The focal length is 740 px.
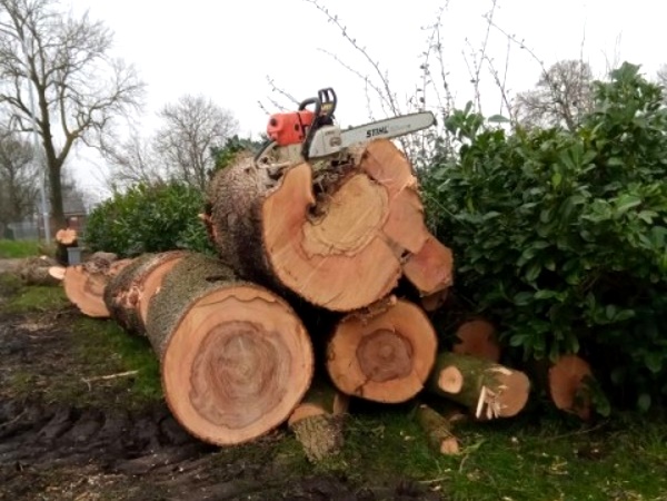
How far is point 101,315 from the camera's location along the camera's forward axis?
870 cm

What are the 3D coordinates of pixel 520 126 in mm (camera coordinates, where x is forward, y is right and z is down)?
(3979, 1011, -669)

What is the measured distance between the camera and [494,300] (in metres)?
3.85

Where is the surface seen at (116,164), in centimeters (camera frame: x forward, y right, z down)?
(3194, -942, -373)

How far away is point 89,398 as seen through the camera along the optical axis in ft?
16.7

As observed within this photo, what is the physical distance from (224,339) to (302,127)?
1.33 m

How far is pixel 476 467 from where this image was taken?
3396 mm

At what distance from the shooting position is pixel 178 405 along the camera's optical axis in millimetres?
3686

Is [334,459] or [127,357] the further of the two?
[127,357]

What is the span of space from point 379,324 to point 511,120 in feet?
4.81

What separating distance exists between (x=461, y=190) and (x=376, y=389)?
1186mm

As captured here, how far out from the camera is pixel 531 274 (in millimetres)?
3492

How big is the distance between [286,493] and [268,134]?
2.07 metres

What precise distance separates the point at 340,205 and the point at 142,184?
9333 mm

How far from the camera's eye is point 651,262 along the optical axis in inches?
126

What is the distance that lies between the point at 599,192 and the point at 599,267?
413mm

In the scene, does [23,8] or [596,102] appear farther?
[23,8]

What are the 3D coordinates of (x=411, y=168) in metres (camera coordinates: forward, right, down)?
(3.89, 0.41, -0.43)

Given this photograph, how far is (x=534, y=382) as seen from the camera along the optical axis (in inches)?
153

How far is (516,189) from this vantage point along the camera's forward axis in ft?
12.4

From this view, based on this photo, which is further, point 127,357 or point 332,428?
point 127,357

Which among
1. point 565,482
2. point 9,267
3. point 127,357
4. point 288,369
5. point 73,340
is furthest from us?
point 9,267

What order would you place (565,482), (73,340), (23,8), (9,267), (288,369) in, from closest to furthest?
(565,482) < (288,369) < (73,340) < (9,267) < (23,8)
